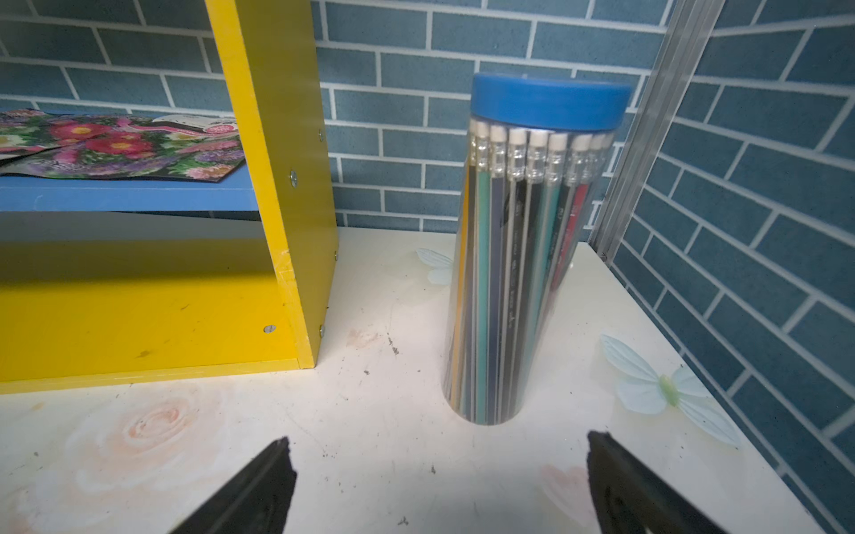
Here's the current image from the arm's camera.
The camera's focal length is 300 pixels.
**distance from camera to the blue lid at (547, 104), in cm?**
That's 11.2 cm.

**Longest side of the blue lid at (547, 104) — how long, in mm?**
It's 61 mm long.

